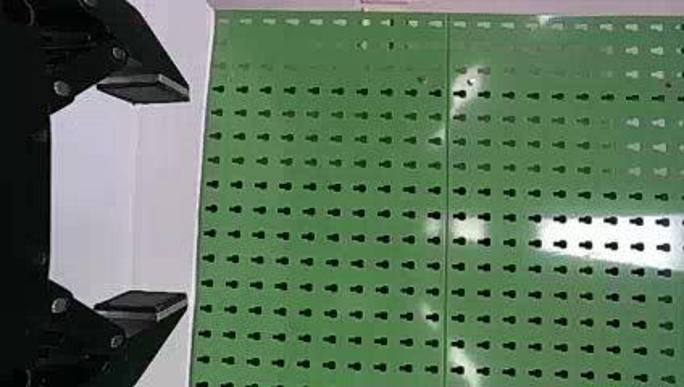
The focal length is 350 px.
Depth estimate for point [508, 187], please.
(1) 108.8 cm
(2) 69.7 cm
2
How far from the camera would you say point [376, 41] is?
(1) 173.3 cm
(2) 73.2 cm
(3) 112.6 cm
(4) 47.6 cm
2
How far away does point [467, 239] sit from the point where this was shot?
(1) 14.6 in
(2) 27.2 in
2
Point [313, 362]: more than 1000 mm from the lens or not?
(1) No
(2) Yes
1
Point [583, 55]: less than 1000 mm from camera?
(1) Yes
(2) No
1
